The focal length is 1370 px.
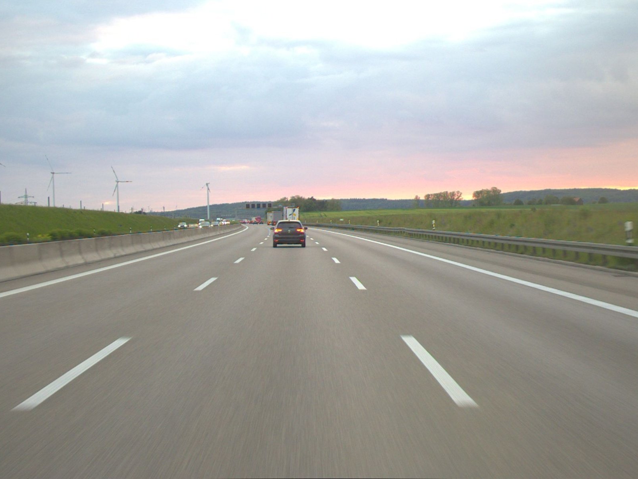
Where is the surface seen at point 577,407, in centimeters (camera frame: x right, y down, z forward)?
(204, 132, 1080)

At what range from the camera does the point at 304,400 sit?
1107cm

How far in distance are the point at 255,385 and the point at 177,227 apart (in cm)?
6202

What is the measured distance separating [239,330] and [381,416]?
775 centimetres

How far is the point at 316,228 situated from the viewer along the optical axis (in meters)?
69.7

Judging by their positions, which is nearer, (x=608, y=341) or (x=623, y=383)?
(x=623, y=383)

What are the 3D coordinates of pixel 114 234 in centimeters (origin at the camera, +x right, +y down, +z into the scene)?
(-740, -19, 4941)

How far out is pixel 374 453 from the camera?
8794mm

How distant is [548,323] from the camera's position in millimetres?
18712

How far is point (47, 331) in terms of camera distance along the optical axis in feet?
58.0

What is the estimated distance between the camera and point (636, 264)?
3719cm

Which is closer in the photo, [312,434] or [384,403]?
[312,434]

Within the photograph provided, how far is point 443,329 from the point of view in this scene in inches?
705

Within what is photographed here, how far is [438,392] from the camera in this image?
11462 millimetres

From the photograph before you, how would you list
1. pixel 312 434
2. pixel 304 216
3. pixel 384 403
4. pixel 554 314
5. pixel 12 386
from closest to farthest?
pixel 312 434
pixel 384 403
pixel 12 386
pixel 554 314
pixel 304 216

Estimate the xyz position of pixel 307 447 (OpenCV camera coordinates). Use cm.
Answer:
(-7, 134, 885)

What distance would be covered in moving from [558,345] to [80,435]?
791 centimetres

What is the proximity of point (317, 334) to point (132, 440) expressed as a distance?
7996 mm

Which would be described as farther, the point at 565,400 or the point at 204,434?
the point at 565,400

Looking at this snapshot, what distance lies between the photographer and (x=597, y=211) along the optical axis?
5896 cm

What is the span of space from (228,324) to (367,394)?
7.36m

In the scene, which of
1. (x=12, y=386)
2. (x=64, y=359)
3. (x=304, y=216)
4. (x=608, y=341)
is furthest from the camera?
(x=304, y=216)

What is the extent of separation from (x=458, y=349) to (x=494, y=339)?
143 cm
